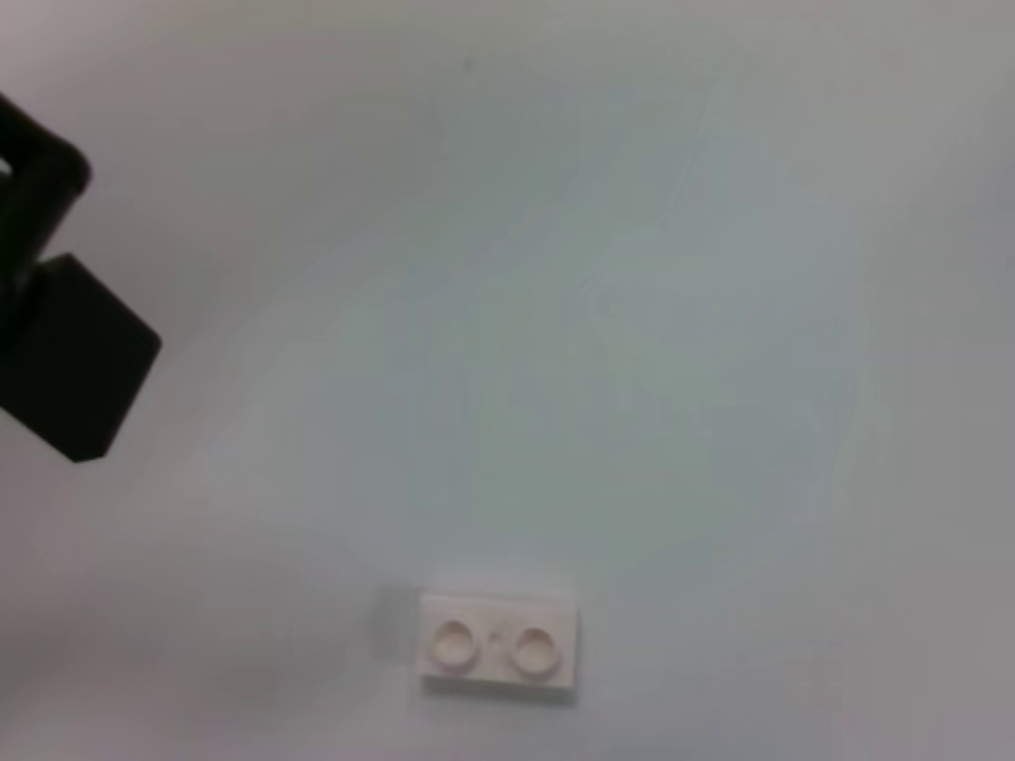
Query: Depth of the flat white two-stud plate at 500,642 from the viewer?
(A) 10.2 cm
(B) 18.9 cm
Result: (B) 18.9 cm
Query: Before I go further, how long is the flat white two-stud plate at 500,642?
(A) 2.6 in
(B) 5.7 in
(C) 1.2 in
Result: (C) 1.2 in
